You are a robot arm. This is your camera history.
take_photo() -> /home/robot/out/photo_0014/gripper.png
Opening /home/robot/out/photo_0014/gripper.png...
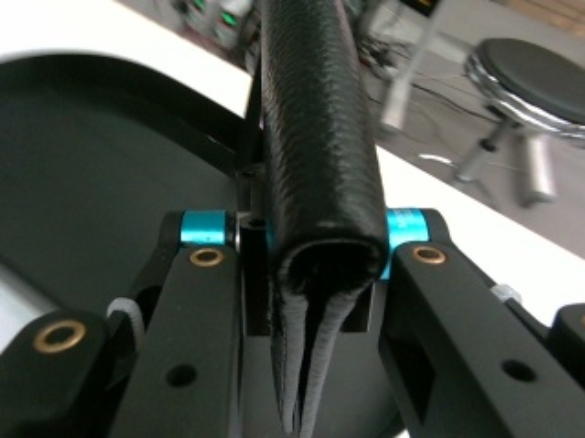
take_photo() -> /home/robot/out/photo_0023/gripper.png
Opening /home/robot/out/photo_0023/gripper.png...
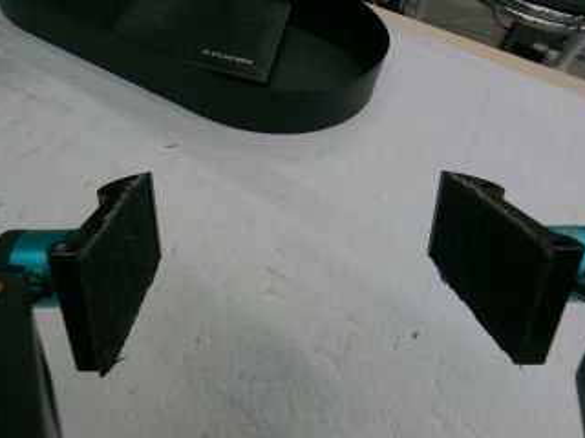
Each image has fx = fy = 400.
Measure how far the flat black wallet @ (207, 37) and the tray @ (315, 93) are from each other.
9.4 cm.
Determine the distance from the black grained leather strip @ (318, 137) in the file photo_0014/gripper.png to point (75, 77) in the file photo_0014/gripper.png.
24.4 cm.
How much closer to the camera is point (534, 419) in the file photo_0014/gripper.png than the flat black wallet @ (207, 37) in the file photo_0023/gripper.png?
20.6 cm.
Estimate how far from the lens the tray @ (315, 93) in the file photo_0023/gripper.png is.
21.2 cm.
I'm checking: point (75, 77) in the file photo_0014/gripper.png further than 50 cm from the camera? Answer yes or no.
No.
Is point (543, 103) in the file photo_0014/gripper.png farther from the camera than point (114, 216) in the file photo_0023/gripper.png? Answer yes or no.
Yes.
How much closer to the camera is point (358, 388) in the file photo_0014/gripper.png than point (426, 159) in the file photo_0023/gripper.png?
4.6 cm.
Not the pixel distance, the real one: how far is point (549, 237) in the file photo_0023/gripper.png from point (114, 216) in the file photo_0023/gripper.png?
8.6 cm.
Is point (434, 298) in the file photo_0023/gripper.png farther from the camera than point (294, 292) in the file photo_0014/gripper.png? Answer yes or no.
Yes.
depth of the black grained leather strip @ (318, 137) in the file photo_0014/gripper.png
7.6 cm.
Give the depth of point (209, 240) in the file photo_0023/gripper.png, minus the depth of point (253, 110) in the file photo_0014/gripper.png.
-4.7 cm.
